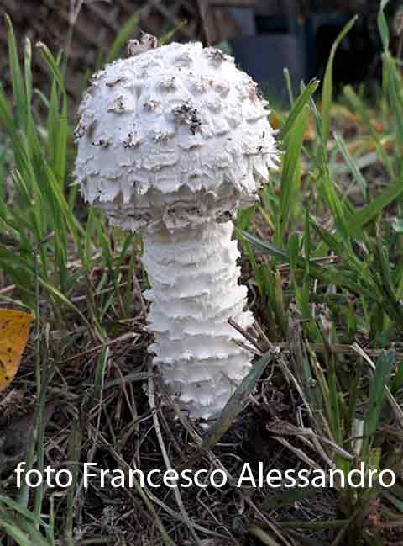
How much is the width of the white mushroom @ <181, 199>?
63 millimetres
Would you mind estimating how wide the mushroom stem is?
38 millimetres
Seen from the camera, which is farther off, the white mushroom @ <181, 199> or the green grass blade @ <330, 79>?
The green grass blade
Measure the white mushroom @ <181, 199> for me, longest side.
130 millimetres
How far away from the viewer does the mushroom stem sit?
365 millimetres
